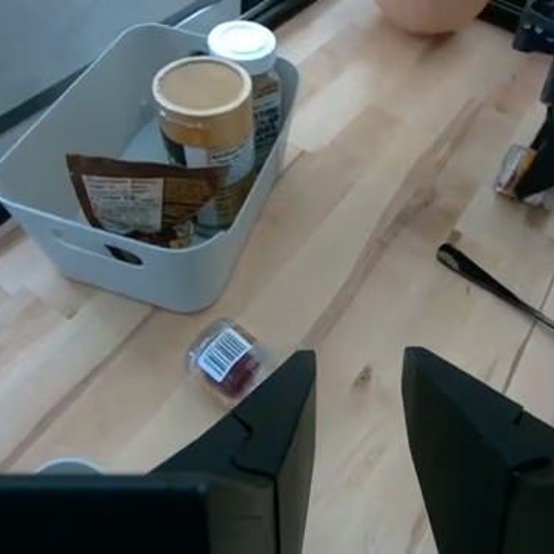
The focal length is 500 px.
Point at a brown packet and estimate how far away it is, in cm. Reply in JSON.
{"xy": [142, 197], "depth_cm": 27.6}
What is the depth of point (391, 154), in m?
0.445
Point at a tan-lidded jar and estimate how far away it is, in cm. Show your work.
Pixel: (203, 85)
Endpoints: (168, 152), (253, 135)
Size in pixels = sqrt((253 - 168)^2 + (152 - 135)^2) = 87 px
True size: about 5.2 cm
Distance from the camera = focal length * true size / size in pixels = 500 * 5.2 / 87 = 29.9 cm
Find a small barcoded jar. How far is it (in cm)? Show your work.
Pixel: (226, 354)
Endpoints: (206, 386), (249, 334)
Size in pixels = sqrt((249 - 206)^2 + (386 - 334)^2) = 67 px
True size: about 3.8 cm
Distance from the camera = focal length * true size / size in pixels = 500 * 3.8 / 67 = 28.4 cm
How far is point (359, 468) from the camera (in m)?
0.293
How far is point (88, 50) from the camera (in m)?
1.918
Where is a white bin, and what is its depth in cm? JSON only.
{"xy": [100, 122], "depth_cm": 36.5}
